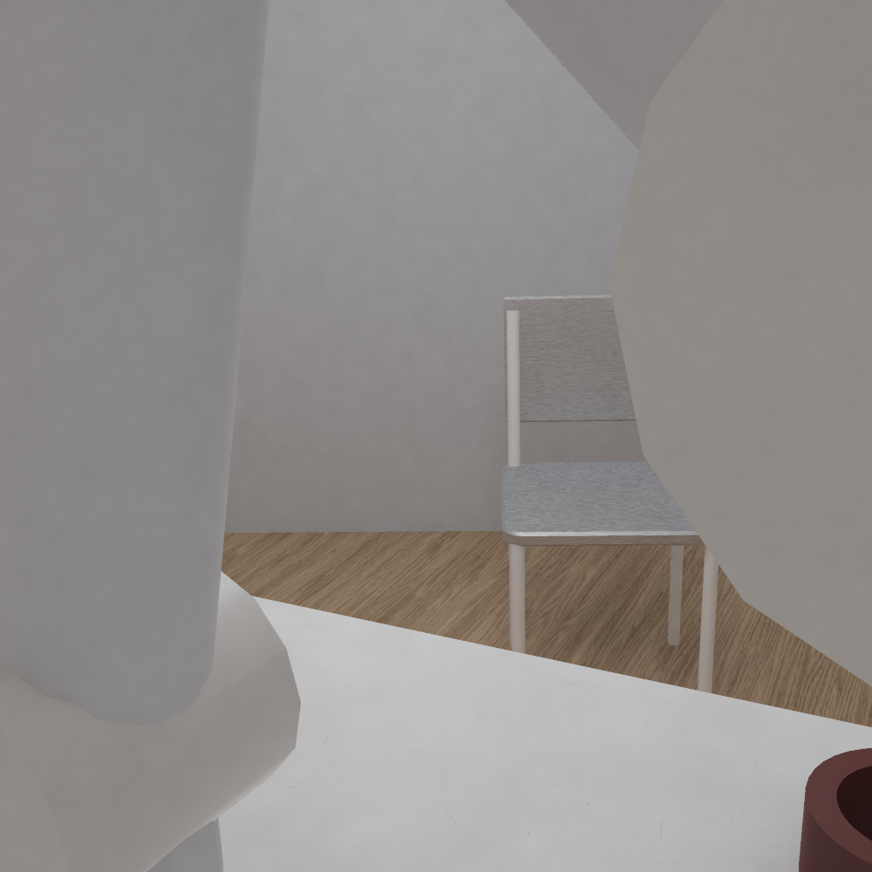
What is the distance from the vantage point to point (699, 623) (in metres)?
2.673

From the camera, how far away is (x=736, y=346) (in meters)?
0.137

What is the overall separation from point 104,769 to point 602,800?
348mm

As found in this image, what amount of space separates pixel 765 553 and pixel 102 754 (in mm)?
286

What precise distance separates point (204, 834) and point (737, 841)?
308mm

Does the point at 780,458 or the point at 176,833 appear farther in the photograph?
the point at 176,833

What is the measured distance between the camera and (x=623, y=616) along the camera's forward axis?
107.12 inches

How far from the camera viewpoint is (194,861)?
41.9cm

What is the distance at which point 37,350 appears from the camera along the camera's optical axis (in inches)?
12.32

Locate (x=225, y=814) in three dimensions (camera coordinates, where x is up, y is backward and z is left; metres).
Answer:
(-0.219, -0.619, 0.122)

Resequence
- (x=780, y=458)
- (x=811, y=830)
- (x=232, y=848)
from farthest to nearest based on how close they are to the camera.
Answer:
1. (x=232, y=848)
2. (x=811, y=830)
3. (x=780, y=458)

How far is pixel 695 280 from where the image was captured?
0.451ft

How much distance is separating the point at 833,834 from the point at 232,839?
318mm

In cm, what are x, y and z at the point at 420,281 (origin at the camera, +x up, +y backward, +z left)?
(44.1, -305.0, 4.3)

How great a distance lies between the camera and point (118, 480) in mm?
331

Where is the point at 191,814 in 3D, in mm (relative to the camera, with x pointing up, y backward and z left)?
(-141, -398, 91)

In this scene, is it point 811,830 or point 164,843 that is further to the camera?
point 811,830

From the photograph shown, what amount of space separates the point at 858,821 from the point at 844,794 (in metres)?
0.027

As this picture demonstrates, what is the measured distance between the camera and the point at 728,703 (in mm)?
714

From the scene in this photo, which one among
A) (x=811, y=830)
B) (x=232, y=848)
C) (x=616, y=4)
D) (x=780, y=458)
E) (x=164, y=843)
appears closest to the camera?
(x=780, y=458)

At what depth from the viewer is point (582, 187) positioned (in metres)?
2.947

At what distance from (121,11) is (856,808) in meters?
0.525

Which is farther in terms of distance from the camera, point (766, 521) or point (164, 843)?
point (164, 843)
